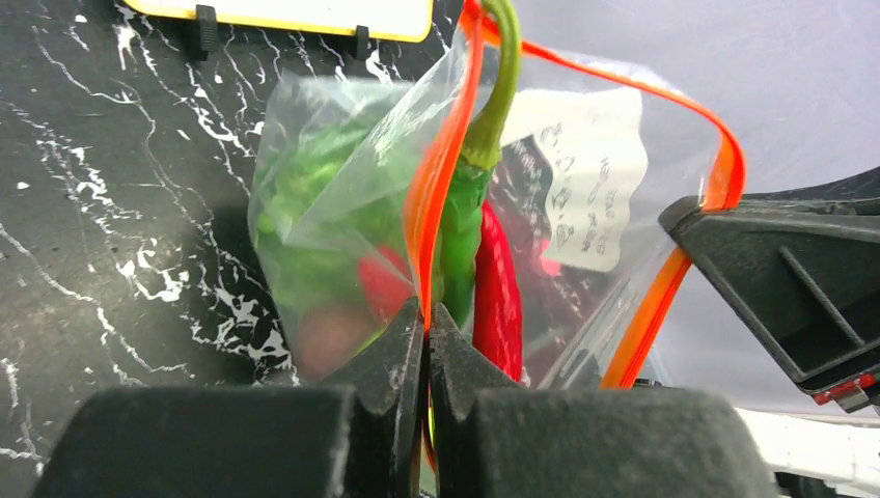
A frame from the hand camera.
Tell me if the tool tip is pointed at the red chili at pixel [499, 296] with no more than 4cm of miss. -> Yes
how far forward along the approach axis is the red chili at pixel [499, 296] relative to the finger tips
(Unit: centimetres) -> 1.2cm
